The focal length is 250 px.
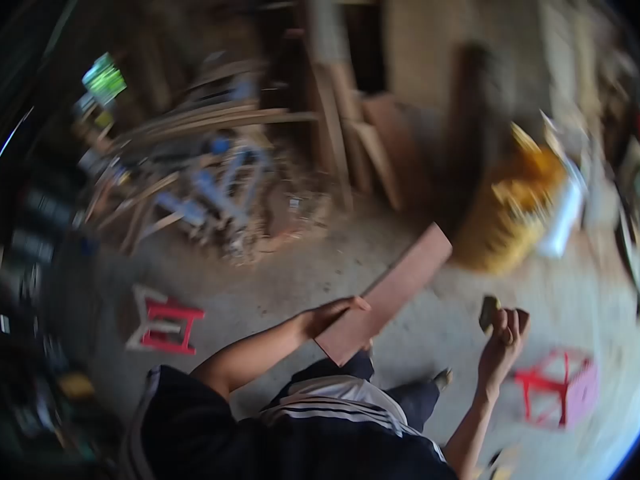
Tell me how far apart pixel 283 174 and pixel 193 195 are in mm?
685

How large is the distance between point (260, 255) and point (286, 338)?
1.21m

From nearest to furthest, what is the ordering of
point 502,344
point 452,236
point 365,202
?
1. point 502,344
2. point 452,236
3. point 365,202

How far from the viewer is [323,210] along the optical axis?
152.7 centimetres

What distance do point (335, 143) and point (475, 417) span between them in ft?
4.47

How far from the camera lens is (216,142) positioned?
52.61 inches

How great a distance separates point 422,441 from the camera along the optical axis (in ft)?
0.58

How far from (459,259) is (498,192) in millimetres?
498

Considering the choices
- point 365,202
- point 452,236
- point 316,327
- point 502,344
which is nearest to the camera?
point 502,344

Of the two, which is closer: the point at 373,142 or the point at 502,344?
the point at 502,344

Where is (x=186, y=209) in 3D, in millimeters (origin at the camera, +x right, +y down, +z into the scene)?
(-675, -159, 1114)

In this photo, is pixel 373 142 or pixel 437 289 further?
pixel 373 142

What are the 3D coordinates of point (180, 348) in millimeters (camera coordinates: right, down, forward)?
(-955, 749, 1373)

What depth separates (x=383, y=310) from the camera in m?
0.43

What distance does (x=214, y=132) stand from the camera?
126.8cm

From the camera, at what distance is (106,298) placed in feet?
5.86

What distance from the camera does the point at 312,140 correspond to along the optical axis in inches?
58.57

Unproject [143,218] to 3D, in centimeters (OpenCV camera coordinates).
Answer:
(-75.0, -9.4, 85.3)

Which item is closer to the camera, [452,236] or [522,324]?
[522,324]

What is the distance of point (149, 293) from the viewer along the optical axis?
4.121 ft

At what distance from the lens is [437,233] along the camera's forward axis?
514 millimetres

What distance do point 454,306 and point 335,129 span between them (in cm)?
115.5

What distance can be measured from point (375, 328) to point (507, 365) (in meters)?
0.25
